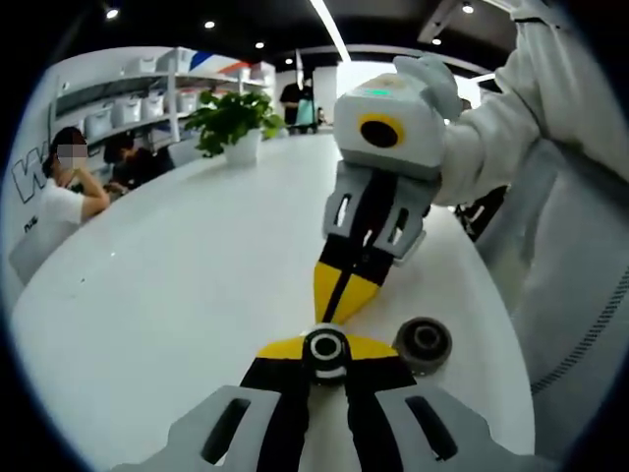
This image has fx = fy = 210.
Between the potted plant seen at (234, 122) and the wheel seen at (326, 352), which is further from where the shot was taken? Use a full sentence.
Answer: In this photo, of the wheel seen at (326, 352) and the potted plant seen at (234, 122), the more distant one is the potted plant.
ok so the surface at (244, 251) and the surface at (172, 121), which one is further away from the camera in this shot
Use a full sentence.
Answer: When the surface at (244, 251) and the surface at (172, 121) are compared by camera distance, the farther is the surface at (172, 121).
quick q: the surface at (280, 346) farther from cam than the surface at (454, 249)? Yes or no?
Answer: no
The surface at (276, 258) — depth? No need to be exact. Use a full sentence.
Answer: The photo places the surface at (276, 258) at a depth of 22 cm.
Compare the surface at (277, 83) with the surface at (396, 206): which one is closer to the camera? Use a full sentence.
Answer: Of the surface at (396, 206) and the surface at (277, 83), the one nearer the lens is the surface at (396, 206).
